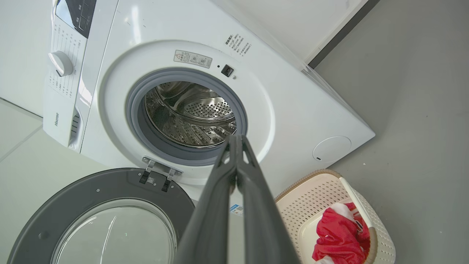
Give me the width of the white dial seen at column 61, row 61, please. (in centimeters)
~3.9 cm
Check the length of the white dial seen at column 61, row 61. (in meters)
~0.055 m
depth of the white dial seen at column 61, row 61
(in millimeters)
~397 mm
